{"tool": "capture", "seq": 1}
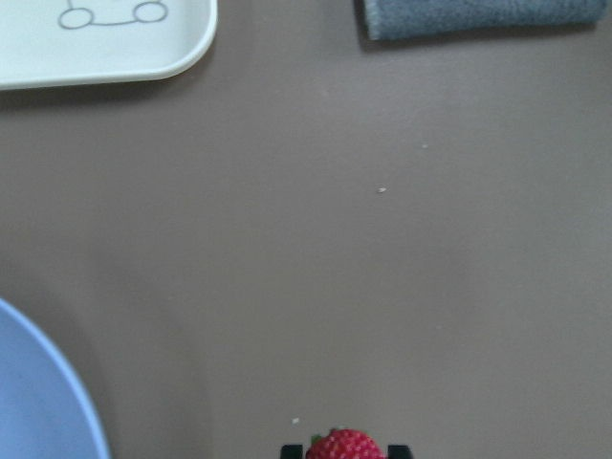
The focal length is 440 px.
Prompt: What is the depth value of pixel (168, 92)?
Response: 23.6 centimeters

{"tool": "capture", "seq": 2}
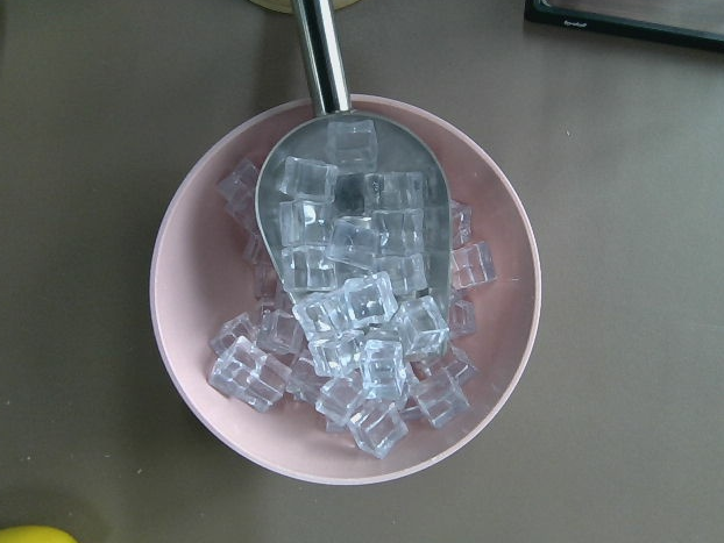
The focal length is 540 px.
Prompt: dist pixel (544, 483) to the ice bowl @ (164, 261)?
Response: 29.9 centimeters

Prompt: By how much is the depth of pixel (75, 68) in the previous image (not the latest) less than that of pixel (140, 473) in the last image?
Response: 12.8 centimeters

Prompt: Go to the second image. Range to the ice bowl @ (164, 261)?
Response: 27.2 centimeters

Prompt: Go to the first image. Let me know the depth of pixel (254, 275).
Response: 22.4 centimeters

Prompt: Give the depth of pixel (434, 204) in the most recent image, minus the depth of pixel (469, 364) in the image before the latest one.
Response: 7.0 centimeters

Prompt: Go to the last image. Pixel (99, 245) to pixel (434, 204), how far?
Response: 22.8 centimeters

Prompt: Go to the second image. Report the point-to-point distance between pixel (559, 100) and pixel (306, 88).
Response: 17.7 centimeters

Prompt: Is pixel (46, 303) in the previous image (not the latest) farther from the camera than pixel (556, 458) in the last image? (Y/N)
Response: N

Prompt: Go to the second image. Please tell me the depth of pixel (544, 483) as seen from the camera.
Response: 38.3 centimeters

